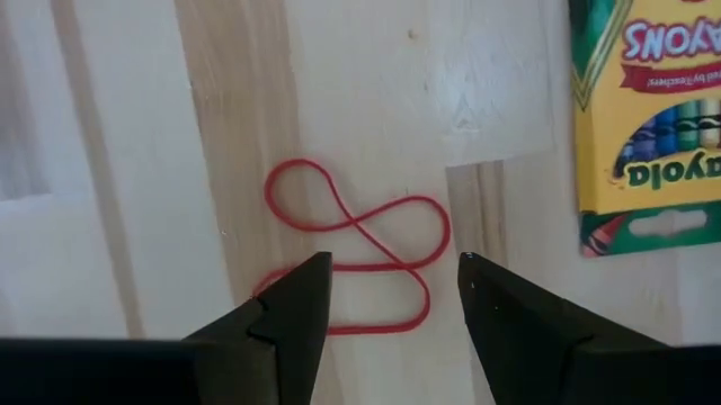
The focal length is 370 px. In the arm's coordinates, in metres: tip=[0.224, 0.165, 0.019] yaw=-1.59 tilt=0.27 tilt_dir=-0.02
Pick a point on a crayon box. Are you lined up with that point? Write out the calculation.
Crayon box: at (644, 41)
Spot straight below the gripper: (388, 244)
Error right in the image ≈ 0.087 m
Error up in the image ≈ 0.073 m
Image right, in the arm's axes = (cos(yaw), sin(yaw)) = (cos(-1.59), sin(-1.59)) = (-0.019, -1.000)
Image up, in the arm's axes = (-sin(yaw), cos(yaw)) = (1.000, -0.019)
Move = error right · image right + error up · image up = 0.087 · (-0.019, -1.000) + 0.073 · (1.000, -0.019) = (0.071, -0.088) m
Goal = tip + move = (0.224, 0.165) + (0.071, -0.088) = (0.295, 0.077) m
Length of the move = √(0.071² + (-0.088)²) = 0.113 m
Lined up (within 0.02 m)? 0.113 ≥ 0.02, so no
